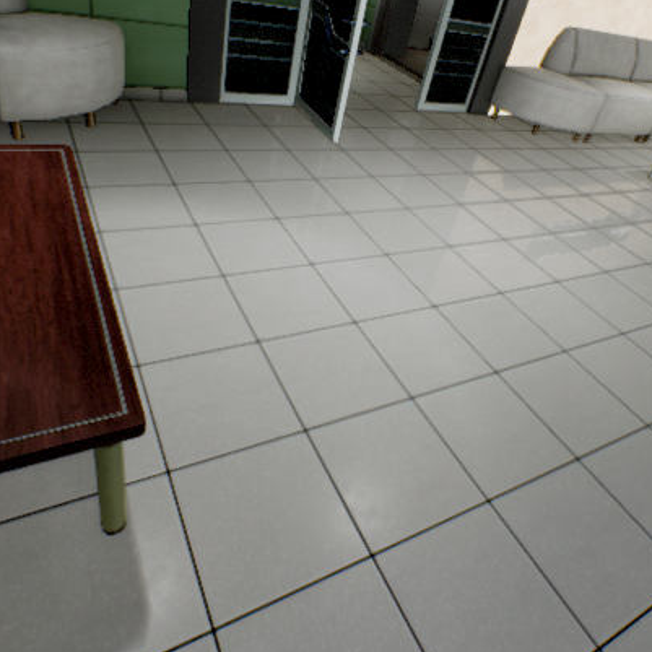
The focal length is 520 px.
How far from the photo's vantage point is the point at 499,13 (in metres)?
5.18

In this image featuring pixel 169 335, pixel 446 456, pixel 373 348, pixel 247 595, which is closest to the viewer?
pixel 247 595

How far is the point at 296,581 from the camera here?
1616mm

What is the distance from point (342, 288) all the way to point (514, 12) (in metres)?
4.45

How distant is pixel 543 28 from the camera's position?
18.1ft

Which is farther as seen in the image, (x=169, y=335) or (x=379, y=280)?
(x=379, y=280)

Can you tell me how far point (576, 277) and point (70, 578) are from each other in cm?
310

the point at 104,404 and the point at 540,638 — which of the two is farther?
the point at 540,638

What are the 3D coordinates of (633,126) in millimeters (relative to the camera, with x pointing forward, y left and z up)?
(5946, -3751, 2450)

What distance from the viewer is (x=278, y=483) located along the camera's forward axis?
184 centimetres

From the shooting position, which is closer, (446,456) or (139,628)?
(139,628)

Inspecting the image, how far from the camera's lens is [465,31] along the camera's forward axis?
17.0 feet

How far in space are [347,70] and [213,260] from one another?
218cm

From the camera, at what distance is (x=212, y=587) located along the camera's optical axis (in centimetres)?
156

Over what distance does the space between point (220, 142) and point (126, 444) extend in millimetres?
2738

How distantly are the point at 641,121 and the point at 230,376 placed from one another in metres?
6.31

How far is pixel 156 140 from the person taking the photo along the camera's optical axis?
12.2 feet

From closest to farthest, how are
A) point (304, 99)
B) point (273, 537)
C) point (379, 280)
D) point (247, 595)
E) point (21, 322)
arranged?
1. point (21, 322)
2. point (247, 595)
3. point (273, 537)
4. point (379, 280)
5. point (304, 99)

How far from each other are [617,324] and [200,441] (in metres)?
2.42

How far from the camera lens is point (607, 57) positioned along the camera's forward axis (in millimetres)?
5892

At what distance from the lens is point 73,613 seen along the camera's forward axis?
4.80 feet

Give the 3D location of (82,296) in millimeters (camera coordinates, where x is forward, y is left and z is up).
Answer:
(1570, 718, 96)

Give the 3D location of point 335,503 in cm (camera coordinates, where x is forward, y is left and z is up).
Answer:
(182, -4, -58)
